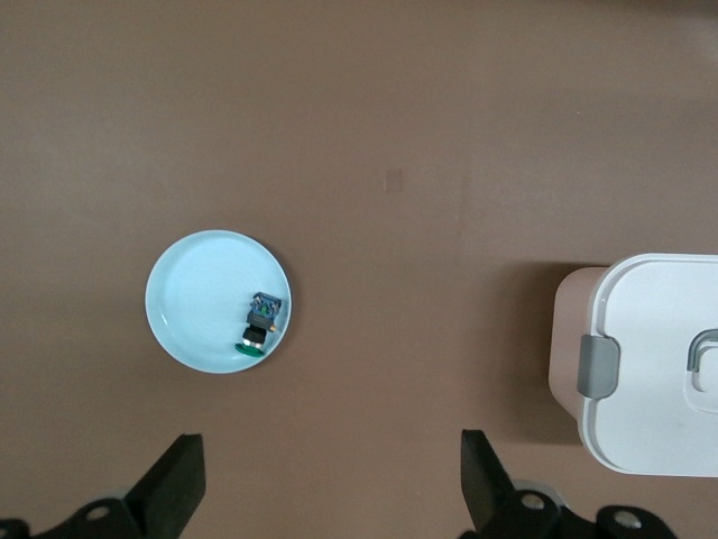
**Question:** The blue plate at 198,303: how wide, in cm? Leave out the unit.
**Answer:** 18.5

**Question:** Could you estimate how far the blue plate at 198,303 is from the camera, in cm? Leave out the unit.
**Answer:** 57.0

